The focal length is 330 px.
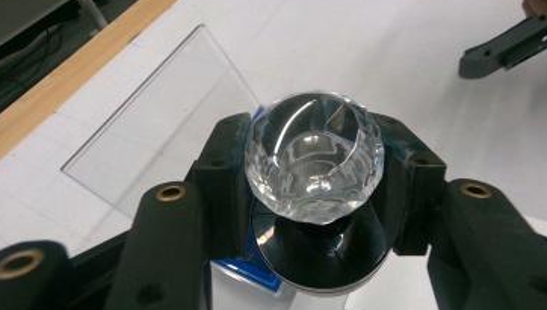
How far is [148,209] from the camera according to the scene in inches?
2.88

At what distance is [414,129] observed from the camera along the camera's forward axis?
267mm

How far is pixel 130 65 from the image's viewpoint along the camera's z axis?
15.11 inches

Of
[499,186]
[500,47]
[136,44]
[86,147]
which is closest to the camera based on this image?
[500,47]

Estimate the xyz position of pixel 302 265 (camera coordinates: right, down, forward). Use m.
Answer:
(0.009, 0.034, 0.101)

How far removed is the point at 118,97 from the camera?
35.4 cm

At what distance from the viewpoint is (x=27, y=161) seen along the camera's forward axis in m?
0.322

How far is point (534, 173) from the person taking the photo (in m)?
0.226

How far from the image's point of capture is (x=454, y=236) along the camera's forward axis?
0.229 feet

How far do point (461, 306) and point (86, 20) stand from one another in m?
2.138

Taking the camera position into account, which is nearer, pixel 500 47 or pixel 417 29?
pixel 500 47

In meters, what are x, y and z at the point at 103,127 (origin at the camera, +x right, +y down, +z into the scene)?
(-0.100, -0.016, 0.197)

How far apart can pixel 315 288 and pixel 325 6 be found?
36.7 cm

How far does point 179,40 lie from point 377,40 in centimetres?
22.9

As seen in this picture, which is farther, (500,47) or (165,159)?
(165,159)

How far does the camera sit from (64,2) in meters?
1.532

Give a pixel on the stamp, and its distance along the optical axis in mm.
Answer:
(315, 158), 100 mm

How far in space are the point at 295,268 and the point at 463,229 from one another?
5.2cm
